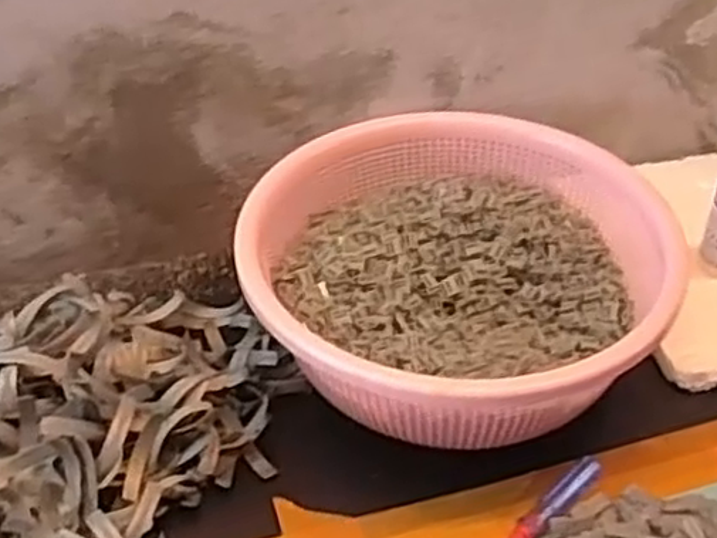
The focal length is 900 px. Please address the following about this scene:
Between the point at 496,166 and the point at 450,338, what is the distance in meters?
0.162

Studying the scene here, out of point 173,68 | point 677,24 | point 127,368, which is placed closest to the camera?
point 127,368

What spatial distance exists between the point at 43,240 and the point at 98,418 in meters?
0.192

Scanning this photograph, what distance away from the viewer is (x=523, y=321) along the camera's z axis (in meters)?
0.609

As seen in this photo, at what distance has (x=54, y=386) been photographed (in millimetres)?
535

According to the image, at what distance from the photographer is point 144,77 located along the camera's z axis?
60.5 cm

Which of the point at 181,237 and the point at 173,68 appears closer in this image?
the point at 173,68

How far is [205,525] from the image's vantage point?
52.0cm

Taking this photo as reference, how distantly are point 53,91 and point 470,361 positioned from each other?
32.1 cm

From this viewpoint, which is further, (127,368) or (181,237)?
(181,237)

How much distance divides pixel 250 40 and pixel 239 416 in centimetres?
24.8

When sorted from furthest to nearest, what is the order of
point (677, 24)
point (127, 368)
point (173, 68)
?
point (677, 24) > point (173, 68) > point (127, 368)

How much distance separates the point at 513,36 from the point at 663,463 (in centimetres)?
31.7

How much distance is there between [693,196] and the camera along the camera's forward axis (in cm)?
75.2

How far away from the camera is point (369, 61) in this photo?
640mm

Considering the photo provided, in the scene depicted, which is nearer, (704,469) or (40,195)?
(704,469)

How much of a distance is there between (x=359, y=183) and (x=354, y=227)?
2.12 inches

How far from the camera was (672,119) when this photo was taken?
72.9cm

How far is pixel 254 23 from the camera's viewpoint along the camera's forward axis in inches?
23.61

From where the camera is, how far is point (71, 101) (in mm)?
602

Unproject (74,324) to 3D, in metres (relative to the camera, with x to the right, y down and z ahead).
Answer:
(-0.170, 0.033, 0.556)

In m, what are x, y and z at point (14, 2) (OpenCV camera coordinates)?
(-0.208, -0.163, 0.553)

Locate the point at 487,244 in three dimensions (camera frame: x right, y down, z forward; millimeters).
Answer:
(91, -17, 631)
